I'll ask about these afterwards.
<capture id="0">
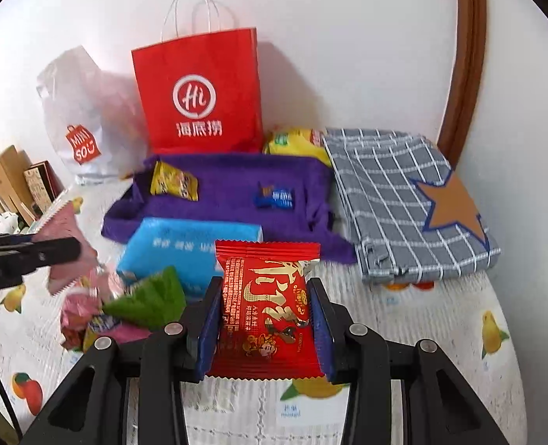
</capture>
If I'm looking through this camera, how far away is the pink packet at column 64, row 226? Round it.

about 14cm

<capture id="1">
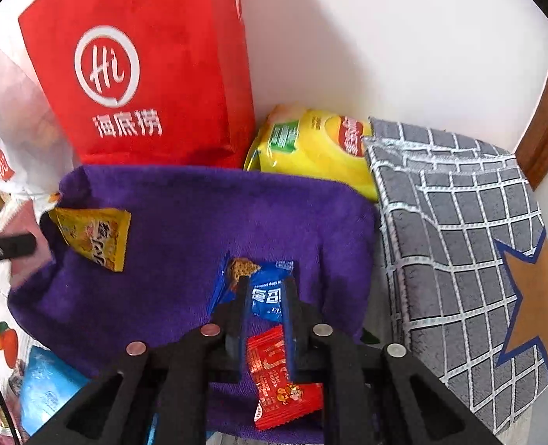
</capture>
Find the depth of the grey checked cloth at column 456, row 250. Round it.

about 17cm

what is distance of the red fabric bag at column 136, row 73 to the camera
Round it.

about 14cm

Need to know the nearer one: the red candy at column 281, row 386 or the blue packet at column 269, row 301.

the red candy

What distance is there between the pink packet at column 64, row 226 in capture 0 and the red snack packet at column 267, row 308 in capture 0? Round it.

about 17cm

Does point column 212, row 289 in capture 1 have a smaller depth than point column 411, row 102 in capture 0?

yes

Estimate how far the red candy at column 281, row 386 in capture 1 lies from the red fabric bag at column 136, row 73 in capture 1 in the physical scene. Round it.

about 25cm

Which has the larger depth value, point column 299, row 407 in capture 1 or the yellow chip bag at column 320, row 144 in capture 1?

the yellow chip bag at column 320, row 144 in capture 1

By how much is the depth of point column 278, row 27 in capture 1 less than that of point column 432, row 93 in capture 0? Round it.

22cm

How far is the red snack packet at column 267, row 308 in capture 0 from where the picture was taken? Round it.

about 10cm

